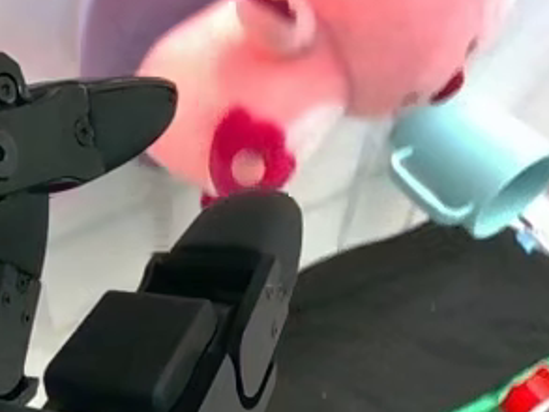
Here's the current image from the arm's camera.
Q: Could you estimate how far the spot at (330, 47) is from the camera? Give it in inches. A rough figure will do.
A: 12 in
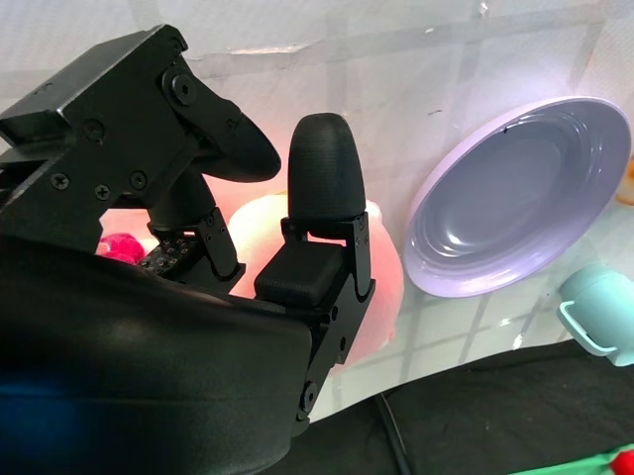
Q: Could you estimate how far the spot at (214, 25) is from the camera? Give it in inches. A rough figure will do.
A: 7 in
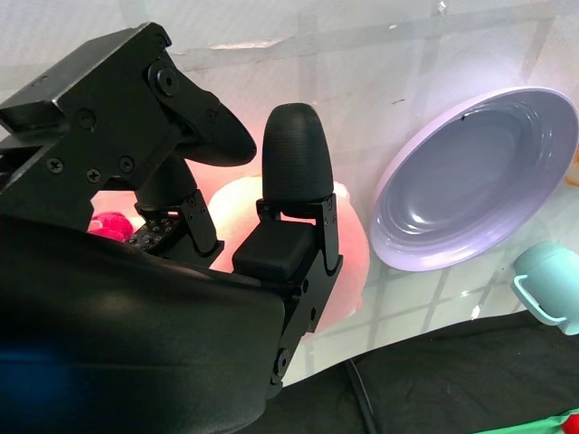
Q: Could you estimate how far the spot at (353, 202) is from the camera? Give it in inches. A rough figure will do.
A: 13 in
